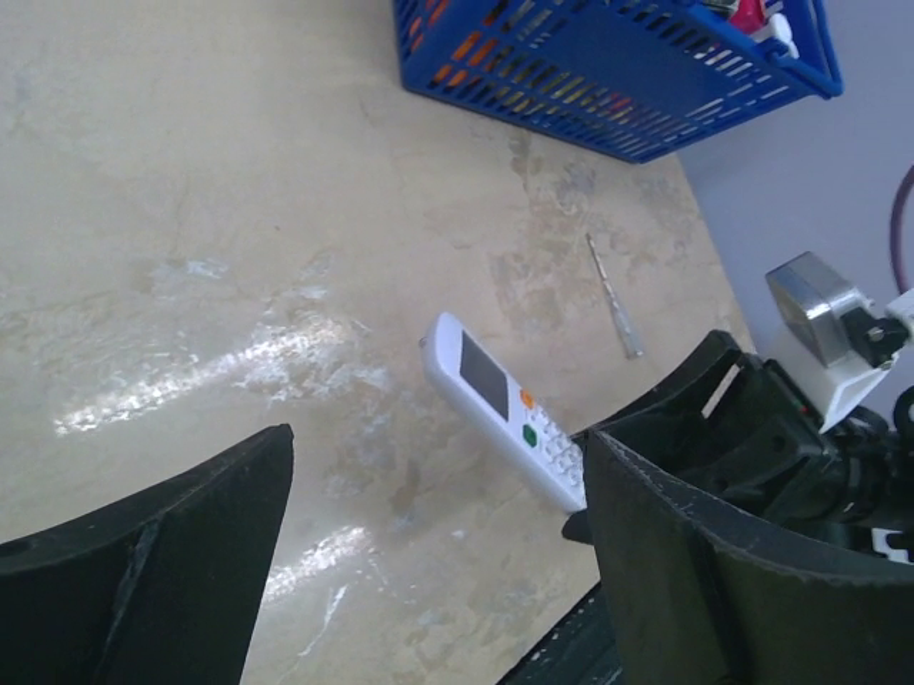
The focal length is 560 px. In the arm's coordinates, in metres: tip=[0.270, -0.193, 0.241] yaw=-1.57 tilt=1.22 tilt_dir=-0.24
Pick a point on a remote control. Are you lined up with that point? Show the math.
Remote control: pixel (474, 384)
Going straight down, the gripper lands at: (242, 485)
Offset right in the image ≈ 0.062 m
Offset up in the image ≈ 0.038 m
Image right, in the arm's axes = (cos(yaw), sin(yaw)) = (cos(-1.57), sin(-1.57)) = (0.001, -1.000)
Image up, in the arm's axes = (-sin(yaw), cos(yaw)) = (1.000, 0.001)
Move = offset right × image right + offset up × image up = 0.062 × (0.001, -1.000) + 0.038 × (1.000, 0.001) = (0.038, -0.062) m
New position = tip + move = (0.270, -0.193) + (0.038, -0.062) = (0.308, -0.255) m
Length of the move = √(0.038² + (-0.062)²) = 0.073 m
Lined up (within 0.02 m)? 0.073 ≥ 0.02, so no
